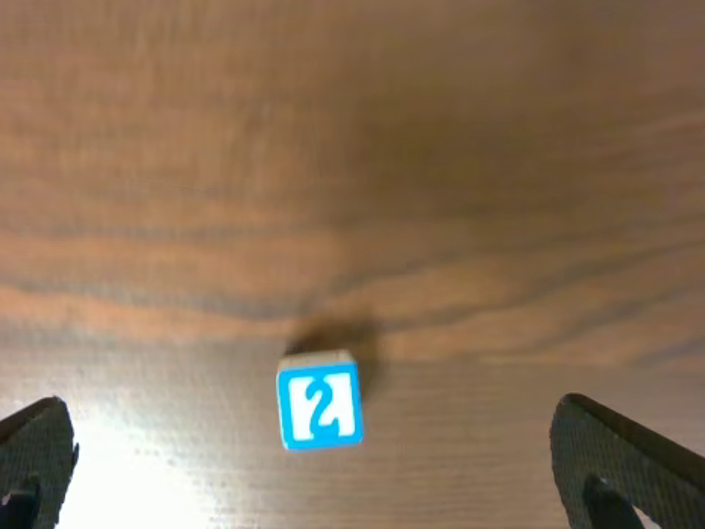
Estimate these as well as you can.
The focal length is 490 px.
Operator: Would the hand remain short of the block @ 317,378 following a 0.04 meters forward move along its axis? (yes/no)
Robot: Yes
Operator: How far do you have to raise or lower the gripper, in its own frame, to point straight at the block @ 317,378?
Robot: Down: 0.045 meters
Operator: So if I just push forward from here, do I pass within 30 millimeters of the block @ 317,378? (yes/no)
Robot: No
